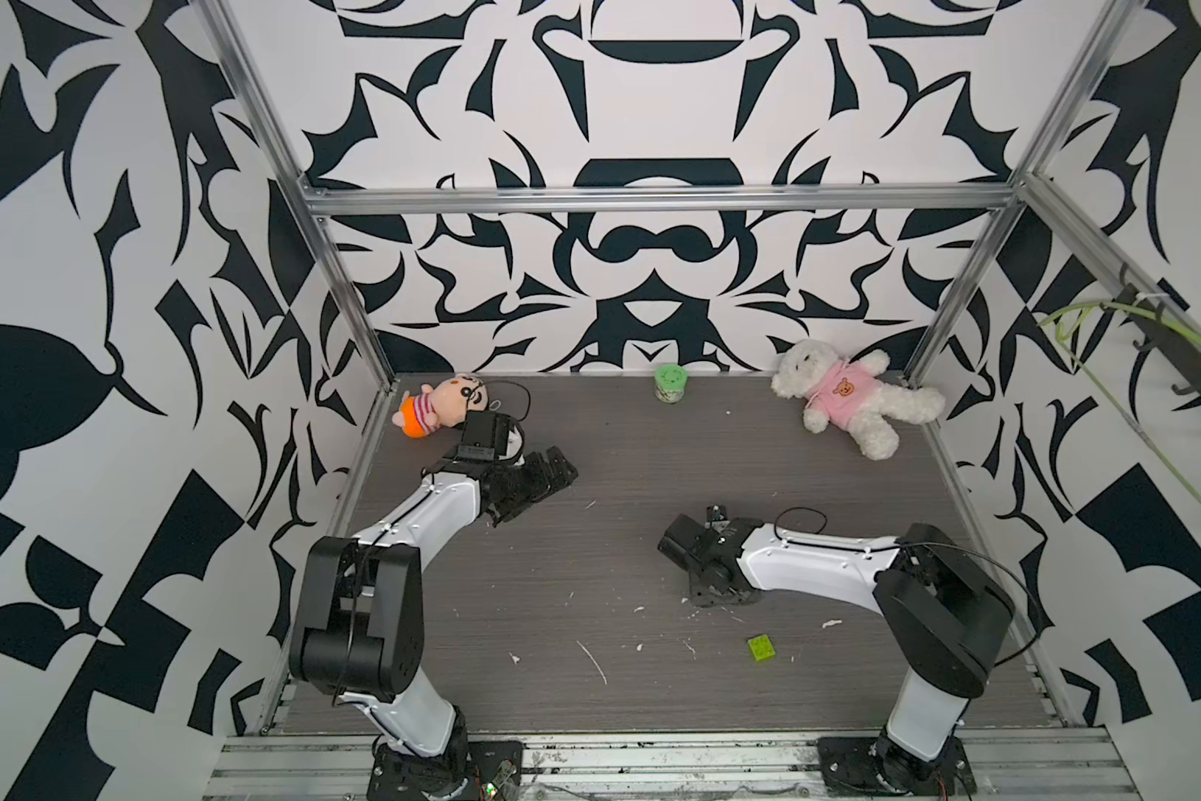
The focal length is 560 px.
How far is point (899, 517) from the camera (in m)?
1.018
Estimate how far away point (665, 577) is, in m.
0.928
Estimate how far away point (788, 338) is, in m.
1.194
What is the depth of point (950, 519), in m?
1.025
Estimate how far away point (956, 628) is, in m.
0.481
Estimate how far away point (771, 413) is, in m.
1.158
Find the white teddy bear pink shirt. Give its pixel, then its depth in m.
(847, 395), 1.087 m
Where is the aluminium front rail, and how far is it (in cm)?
(1035, 773), 76.7 cm
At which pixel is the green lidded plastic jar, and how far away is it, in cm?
(670, 378), 115.5 cm
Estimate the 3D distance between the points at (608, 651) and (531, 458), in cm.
32.0
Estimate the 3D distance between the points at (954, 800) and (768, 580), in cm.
43.6
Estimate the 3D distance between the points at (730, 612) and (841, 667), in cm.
17.8
